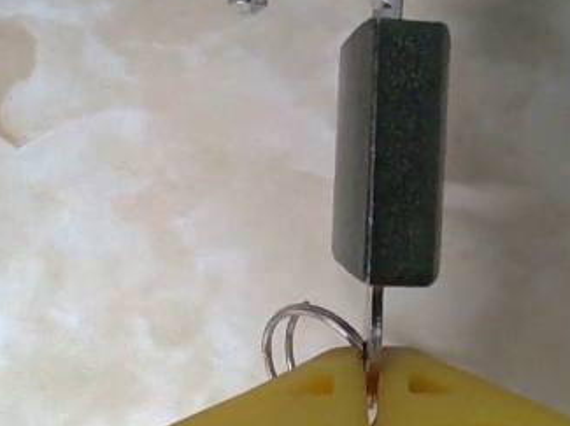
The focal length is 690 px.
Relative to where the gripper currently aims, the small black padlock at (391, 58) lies 0.2 centimeters to the right and 4.7 centimeters up.
